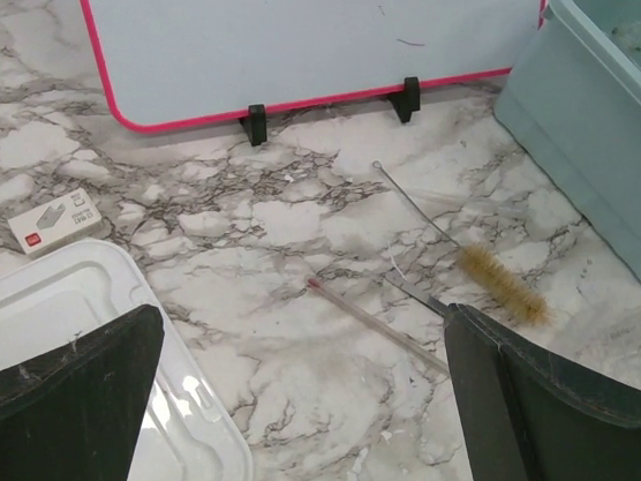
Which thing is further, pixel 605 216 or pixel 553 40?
pixel 605 216

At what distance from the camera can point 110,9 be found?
0.36 meters

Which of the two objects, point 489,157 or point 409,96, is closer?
point 409,96

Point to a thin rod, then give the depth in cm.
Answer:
(372, 322), 39.2 cm

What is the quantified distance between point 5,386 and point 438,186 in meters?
0.42

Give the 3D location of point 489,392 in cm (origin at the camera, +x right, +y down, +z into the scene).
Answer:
(3.8, 3.4, 11.0)

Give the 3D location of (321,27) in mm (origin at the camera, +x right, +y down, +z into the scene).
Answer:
(1, -177, 418)

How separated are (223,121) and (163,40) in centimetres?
8.5

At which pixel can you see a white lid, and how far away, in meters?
(9, 316), 0.331 meters

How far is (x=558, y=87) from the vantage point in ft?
1.41

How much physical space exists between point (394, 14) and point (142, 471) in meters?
0.41

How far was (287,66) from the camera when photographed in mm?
420

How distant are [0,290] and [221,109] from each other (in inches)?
8.23

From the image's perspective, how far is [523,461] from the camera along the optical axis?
91mm

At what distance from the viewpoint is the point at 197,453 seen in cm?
32.0

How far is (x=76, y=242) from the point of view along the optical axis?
0.36 meters

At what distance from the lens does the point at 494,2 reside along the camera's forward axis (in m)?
0.47

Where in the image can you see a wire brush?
(503, 287)

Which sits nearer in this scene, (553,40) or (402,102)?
(553,40)

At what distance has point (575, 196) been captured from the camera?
481 millimetres
